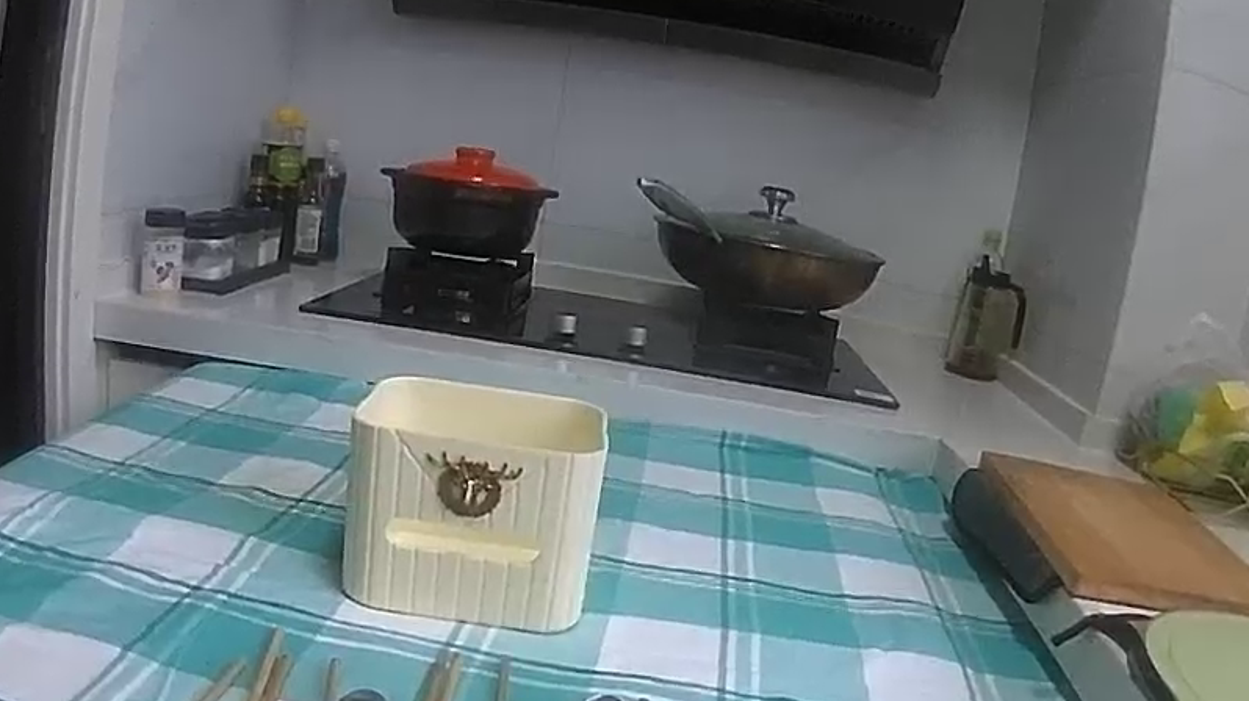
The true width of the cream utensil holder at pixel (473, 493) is 15.5 centimetres.
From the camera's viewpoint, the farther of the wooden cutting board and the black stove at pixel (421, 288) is the black stove.
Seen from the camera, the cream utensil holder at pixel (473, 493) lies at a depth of 58.4 centimetres.
